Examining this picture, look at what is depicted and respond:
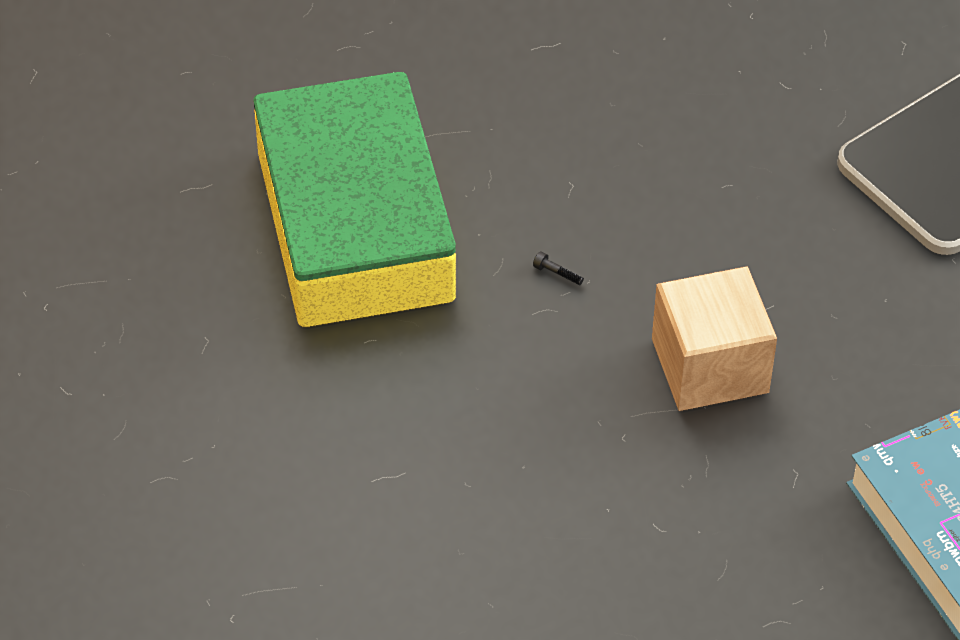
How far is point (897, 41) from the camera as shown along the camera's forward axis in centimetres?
127.7

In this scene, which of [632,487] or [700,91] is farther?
[700,91]

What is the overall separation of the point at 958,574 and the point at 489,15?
0.375m

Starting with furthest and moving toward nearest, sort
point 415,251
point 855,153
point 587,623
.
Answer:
point 855,153
point 415,251
point 587,623

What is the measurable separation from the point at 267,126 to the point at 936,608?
0.355m

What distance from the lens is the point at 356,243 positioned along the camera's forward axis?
1.148 m

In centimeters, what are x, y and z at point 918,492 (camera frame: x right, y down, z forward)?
(17.6, 6.9, 109.2)

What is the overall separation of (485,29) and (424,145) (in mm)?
117

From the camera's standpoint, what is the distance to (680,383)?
1.127m

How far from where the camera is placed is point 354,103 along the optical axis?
3.932 feet

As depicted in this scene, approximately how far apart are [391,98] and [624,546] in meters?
0.235

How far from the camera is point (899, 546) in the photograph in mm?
1097

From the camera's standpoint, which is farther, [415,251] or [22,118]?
[22,118]

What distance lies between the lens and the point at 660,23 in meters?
1.283

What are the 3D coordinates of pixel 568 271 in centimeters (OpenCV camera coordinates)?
(3.8, -2.1, 118.1)

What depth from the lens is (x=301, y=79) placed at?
1259 mm

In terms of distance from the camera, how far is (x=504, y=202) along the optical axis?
1.213 meters

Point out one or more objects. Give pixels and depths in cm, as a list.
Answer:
- sponge (354, 199): 116.4 cm
- cube (713, 338): 111.5 cm
